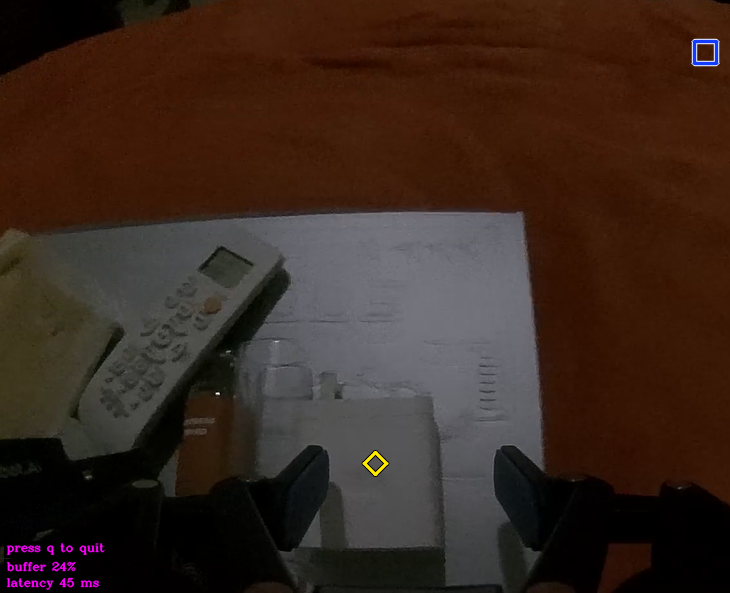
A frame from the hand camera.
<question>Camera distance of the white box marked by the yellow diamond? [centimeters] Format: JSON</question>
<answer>{"answer_cm": 16.5}</answer>
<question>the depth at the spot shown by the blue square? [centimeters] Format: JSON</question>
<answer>{"answer_cm": 35.8}</answer>
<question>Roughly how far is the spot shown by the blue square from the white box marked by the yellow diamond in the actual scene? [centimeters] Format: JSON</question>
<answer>{"answer_cm": 50.8}</answer>
